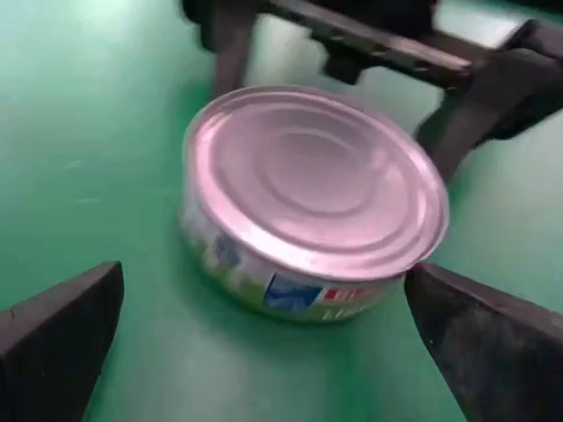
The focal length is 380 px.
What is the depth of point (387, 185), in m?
0.118
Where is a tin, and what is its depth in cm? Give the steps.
Location: (314, 199)
Edge pixels: (182, 201), (448, 206)
Apparent size = sqrt((448 - 182)**2 + (206 - 201)**2) = 266 px
True size ~ 8.1 cm
Depth = focal length * true size / apparent size = 380 * 8.1 / 266 = 11.6 cm
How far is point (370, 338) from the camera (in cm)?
12.3
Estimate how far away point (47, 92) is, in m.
0.175
